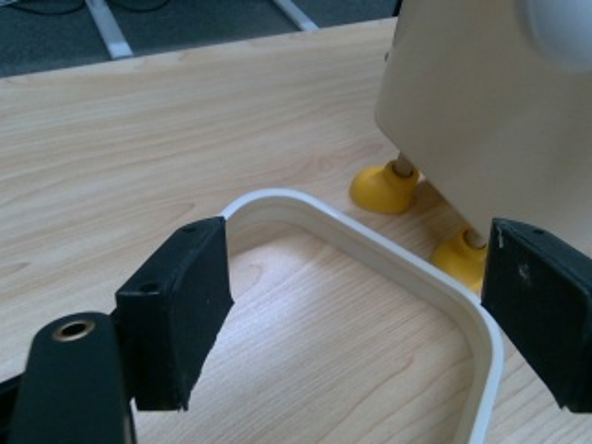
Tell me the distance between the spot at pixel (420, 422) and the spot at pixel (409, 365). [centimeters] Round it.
Roughly 3 centimeters

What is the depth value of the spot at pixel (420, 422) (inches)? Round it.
Roughly 8 inches

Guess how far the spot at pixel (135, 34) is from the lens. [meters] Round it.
Roughly 1.50 meters

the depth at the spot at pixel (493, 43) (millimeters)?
Roughly 155 millimeters

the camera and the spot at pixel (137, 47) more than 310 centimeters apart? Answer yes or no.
No

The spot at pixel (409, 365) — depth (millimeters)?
Roughly 225 millimeters

